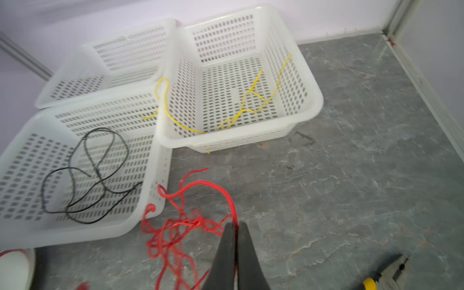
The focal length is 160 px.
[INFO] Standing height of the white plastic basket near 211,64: 109 mm
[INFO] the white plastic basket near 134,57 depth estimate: 548 mm
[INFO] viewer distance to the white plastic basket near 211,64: 482 mm
